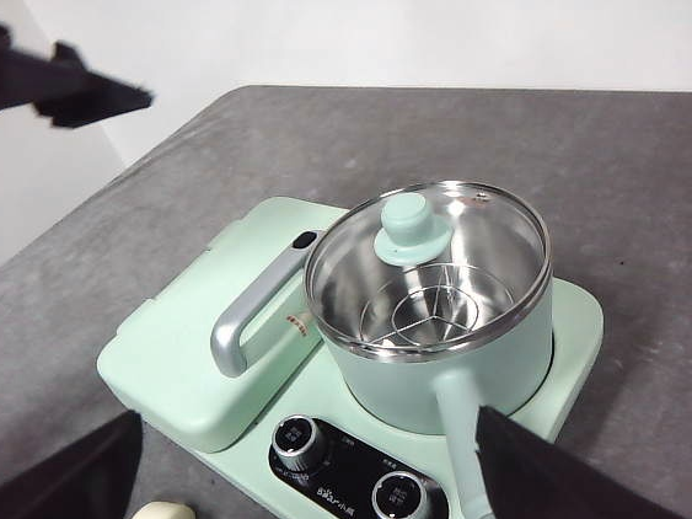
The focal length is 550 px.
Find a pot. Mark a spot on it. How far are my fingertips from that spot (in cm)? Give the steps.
Where the fingertips would meet: at (312, 426), depth ≈ 12.3 cm
Pot: at (428, 282), depth ≈ 38.5 cm
Ahead = object depth - fingertip depth = 38.5 - 12.3 = 26.2 cm
Right of the fingertips ≈ 8.2 cm
Down from the fingertips ≈ -3.8 cm
Straight-line distance = √(ahead² + right² + down²) = √(26.2² + 8.2² + (-3.8)²) = 27.7 cm
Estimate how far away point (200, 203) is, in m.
0.808
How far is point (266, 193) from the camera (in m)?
0.767
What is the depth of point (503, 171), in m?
0.628
